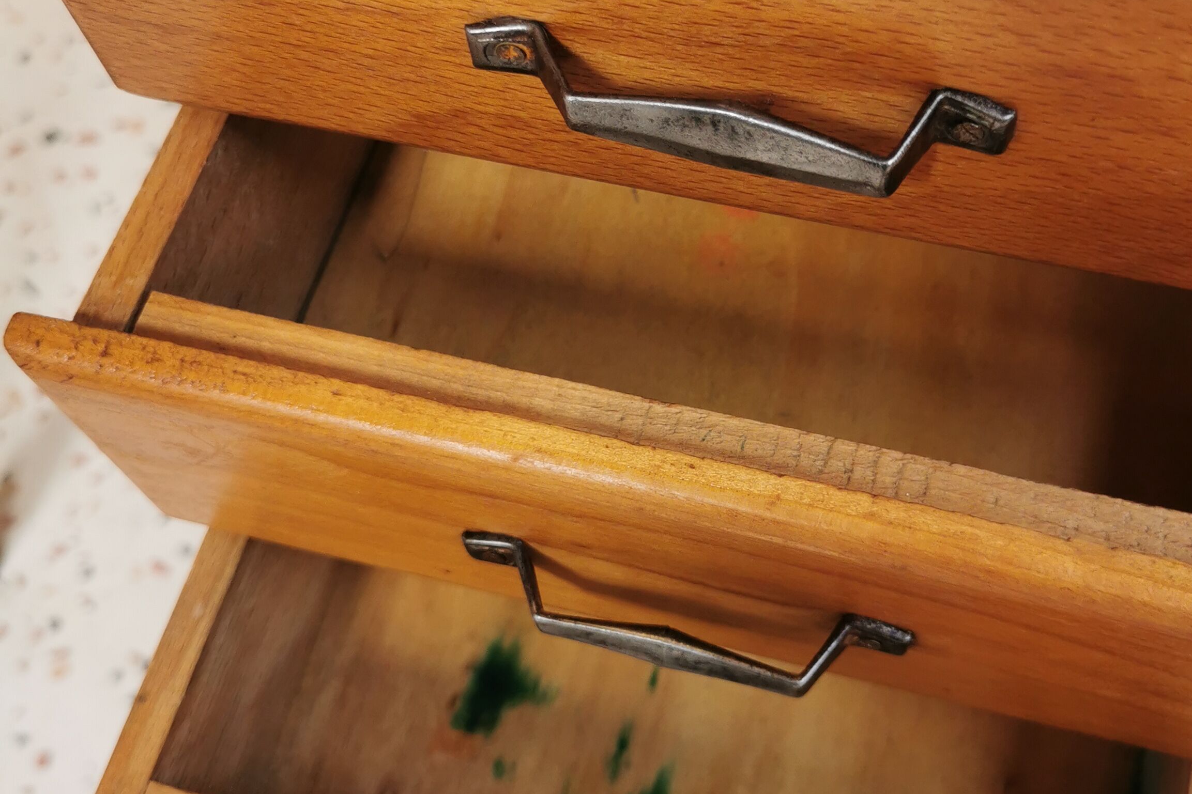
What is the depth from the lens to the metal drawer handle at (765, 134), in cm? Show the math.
Edge pixels: (475, 65), (1004, 151)
Actual span across the line of sight ≈ 12.2 cm
Span in the image = √((1004 - 475)² + (151 - 65)²) = 536 px
Focal length ≈ 1470 px
Distance = focal length · actual span / span in the image = 1470 · 12.2 / 536 = 33.5 cm
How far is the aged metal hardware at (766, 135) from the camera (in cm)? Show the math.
Edge pixels: (474, 65), (1003, 152)
Actual span across the line of sight ≈ 12.2 cm
Span in the image = √((1003 - 474)² + (152 - 65)²) = 536 px
Distance = focal length · actual span / span in the image = 1470 · 12.2 / 536 = 33.5 cm
